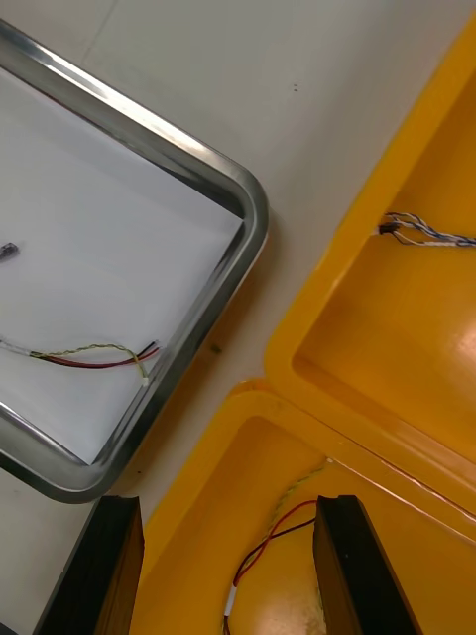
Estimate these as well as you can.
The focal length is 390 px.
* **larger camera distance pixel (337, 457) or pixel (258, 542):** pixel (258, 542)
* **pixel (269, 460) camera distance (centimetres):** 28.5
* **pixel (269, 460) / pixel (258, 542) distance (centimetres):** 6.3
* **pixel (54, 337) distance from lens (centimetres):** 28.8
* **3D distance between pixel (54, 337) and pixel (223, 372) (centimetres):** 12.8
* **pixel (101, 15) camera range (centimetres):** 27.3
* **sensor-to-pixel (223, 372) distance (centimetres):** 28.5
